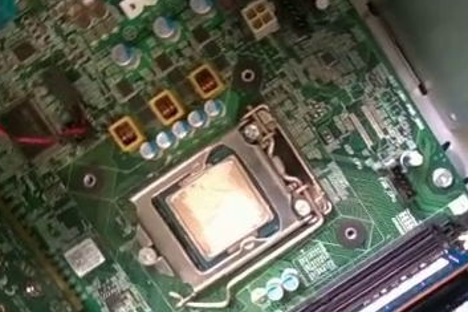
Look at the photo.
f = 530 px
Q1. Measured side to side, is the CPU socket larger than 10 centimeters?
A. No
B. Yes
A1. A

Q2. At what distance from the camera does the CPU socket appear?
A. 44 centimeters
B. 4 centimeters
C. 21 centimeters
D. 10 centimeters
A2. C

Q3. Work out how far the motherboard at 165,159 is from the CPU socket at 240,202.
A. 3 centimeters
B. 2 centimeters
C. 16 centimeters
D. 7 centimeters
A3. A

